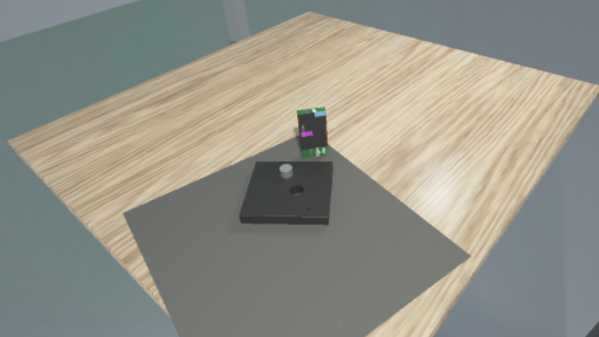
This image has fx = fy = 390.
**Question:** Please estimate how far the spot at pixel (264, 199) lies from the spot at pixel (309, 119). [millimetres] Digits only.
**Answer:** 141

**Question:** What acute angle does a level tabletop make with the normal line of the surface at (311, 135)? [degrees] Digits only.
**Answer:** 0

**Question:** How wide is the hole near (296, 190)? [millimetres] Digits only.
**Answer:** 20

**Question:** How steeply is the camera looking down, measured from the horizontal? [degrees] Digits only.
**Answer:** 39

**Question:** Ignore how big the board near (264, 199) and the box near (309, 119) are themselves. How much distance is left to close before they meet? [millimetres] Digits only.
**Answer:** 27

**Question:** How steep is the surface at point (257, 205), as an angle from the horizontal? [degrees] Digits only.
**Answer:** 0

